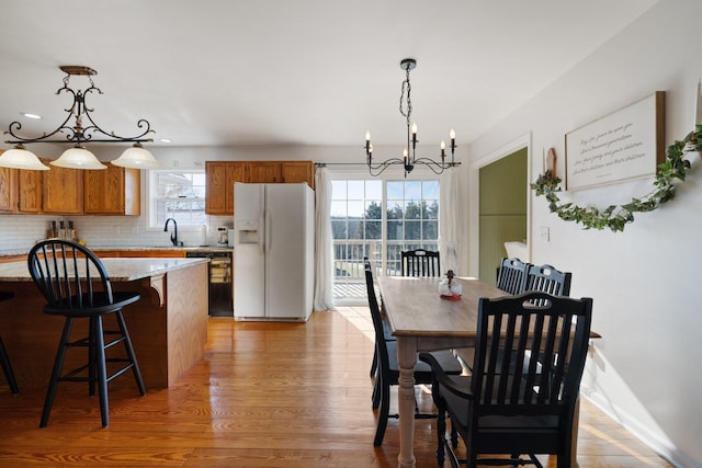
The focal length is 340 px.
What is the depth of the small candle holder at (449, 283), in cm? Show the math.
Edges: (450, 269), (450, 300)
Real span ≈ 19.5 cm
Span in the image = 300 − 269 = 31 px
Distance = focal length × real span / span in the image = 340 × 19.5 / 31 = 213.9 cm
